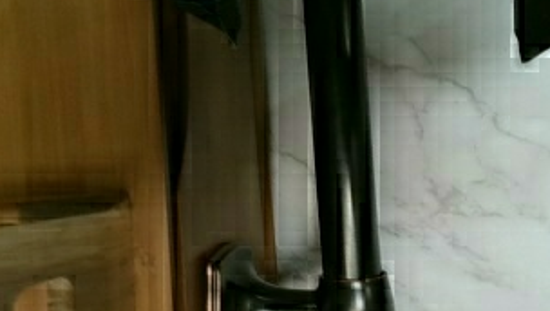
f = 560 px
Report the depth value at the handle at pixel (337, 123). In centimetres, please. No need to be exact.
Its depth is about 20 centimetres.
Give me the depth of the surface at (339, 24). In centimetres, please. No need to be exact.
20 centimetres from the camera.
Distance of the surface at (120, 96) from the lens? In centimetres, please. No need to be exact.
Somewhere near 17 centimetres.
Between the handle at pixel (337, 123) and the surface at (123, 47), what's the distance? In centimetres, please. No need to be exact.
~8 centimetres
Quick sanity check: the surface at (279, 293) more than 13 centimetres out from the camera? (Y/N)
Y
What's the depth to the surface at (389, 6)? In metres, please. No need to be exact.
Estimated at 0.28 metres.
